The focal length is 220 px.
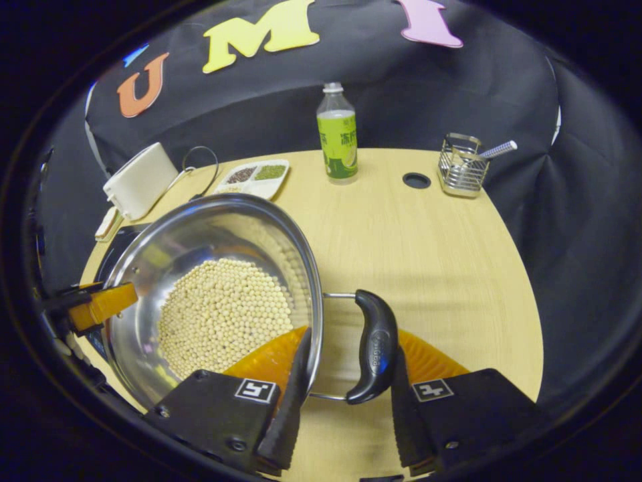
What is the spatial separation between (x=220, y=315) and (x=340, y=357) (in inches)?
5.50

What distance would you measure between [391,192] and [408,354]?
1.083ft

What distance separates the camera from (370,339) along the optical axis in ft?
0.335

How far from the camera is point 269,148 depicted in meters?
0.616

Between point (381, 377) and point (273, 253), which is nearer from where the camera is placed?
point (381, 377)

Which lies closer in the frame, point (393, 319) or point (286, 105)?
point (393, 319)

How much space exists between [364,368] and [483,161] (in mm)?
375

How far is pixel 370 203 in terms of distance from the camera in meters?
0.352

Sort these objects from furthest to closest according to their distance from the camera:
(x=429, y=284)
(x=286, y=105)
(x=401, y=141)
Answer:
(x=401, y=141), (x=286, y=105), (x=429, y=284)

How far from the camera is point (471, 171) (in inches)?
11.48

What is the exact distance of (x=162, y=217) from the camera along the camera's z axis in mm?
217

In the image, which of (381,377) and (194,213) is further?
(194,213)

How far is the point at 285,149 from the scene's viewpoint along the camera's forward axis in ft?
2.026

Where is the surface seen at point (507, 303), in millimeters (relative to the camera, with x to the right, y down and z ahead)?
(240, 92, 189)

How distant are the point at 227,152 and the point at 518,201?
1.109 m

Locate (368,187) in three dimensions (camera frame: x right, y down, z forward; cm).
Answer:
(8.8, -11.3, 38.3)

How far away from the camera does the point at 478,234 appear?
27.0cm

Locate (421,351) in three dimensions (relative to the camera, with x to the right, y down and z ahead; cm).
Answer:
(5.3, 6.9, 9.3)

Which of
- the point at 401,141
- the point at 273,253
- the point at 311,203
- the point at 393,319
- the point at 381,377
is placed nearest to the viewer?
the point at 381,377

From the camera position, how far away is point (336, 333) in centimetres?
21.7

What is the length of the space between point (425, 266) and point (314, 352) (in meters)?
0.208

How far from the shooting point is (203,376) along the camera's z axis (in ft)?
0.212

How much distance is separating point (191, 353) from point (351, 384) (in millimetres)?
178
